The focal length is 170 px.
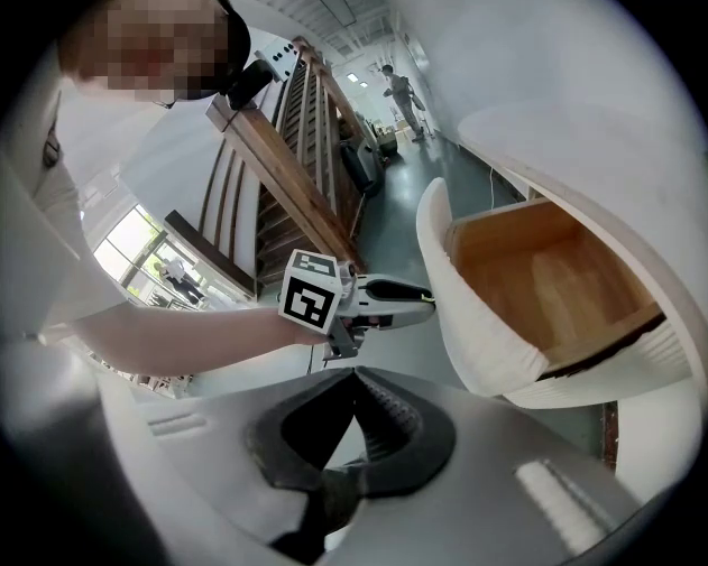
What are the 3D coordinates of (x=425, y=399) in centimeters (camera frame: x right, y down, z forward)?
(3.2, 5.3, 6.4)

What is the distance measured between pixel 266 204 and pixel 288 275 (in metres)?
2.470

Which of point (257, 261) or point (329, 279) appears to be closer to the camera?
point (329, 279)

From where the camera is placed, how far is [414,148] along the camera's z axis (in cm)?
266.4

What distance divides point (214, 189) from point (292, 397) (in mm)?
2553

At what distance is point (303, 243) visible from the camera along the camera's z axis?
160.0cm

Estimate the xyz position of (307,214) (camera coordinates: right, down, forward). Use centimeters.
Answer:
(-25.0, -37.3, 87.0)

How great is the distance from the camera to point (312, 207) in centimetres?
83.7

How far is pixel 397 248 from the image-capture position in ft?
4.136

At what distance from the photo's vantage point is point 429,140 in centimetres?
266.4

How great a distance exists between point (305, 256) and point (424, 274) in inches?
36.98

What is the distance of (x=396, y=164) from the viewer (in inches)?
98.22

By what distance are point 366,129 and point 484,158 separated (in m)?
1.930

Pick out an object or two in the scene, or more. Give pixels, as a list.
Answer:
- drawer (540, 277)

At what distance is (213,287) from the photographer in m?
1.954

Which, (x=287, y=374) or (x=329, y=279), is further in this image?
(x=287, y=374)

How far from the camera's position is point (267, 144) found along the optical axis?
581 mm
